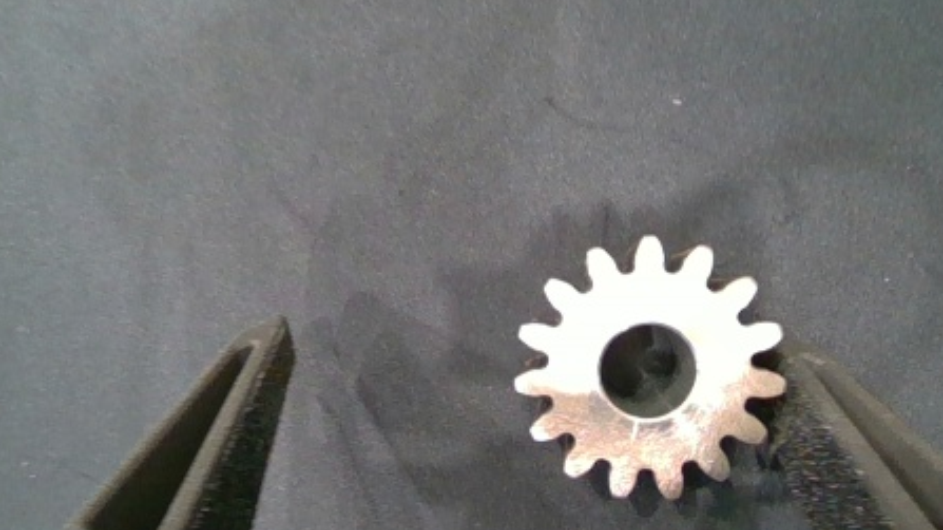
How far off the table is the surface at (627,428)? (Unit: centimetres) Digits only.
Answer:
2.0
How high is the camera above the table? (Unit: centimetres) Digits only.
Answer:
13.7
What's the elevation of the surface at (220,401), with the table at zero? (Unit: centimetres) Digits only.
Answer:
4.5
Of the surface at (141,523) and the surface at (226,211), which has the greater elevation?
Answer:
surface at (141,523)
